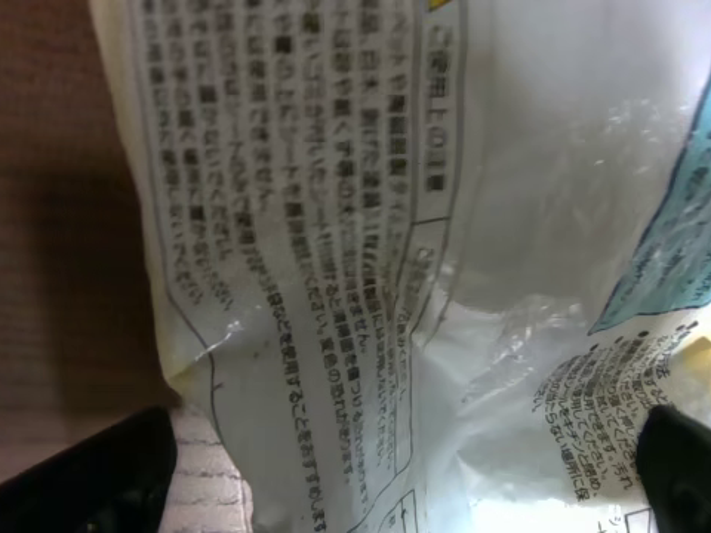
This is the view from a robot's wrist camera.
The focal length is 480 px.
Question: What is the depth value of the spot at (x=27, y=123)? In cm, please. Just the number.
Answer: 9.6

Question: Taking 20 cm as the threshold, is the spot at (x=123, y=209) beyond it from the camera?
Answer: no

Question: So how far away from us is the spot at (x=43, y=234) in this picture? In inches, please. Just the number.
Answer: 3.9

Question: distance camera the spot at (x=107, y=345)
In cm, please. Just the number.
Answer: 10.5

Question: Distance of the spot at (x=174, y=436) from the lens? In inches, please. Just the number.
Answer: 4.4

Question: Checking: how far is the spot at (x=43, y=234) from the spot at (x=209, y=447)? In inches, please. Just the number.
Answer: 2.2

